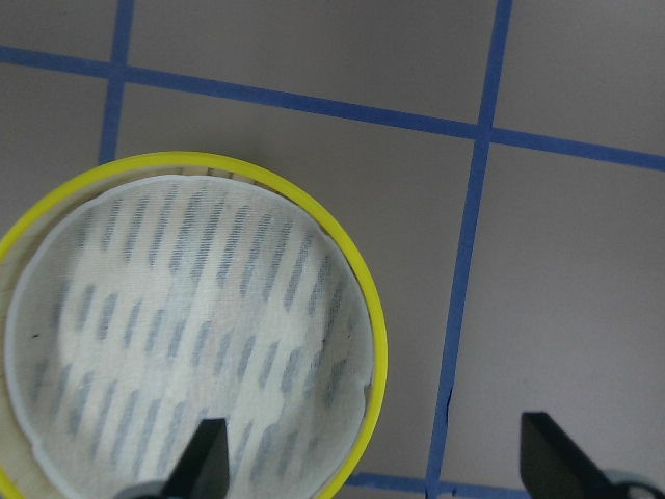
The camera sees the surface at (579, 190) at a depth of 31.7 cm.
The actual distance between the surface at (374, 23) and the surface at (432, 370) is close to 22.7 cm.
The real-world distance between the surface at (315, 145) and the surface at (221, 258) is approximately 9.2 cm.
